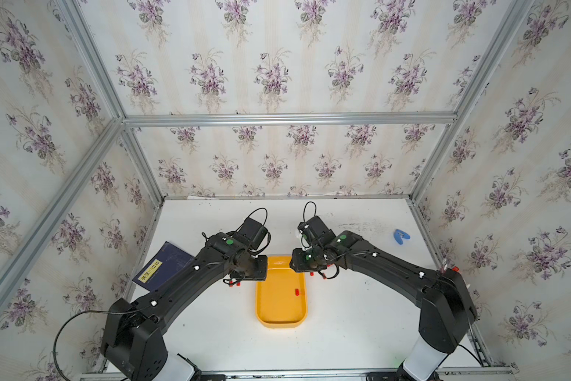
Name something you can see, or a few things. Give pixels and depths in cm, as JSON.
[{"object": "blue plastic clip", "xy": [399, 235], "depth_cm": 108.3}]
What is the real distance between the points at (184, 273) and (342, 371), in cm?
57.1
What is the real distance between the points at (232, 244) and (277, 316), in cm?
41.2
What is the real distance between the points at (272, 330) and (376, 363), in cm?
32.7
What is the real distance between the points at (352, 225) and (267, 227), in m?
0.357
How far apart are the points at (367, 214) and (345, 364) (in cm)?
63.1
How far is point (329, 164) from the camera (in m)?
1.156
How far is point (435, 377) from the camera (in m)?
0.760
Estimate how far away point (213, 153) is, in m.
1.099
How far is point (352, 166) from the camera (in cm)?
116.2
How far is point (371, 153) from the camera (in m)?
1.114
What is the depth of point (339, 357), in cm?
84.5
